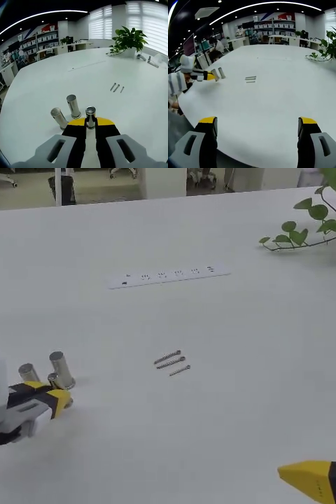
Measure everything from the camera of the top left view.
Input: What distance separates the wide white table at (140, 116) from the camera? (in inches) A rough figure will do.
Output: 6
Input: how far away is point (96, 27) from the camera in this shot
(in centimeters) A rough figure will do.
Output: 296
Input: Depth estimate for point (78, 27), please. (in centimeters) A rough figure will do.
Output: 414
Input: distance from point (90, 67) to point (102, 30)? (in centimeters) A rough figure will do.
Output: 340
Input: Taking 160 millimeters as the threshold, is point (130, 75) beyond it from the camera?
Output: Yes
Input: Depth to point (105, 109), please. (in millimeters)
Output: 190
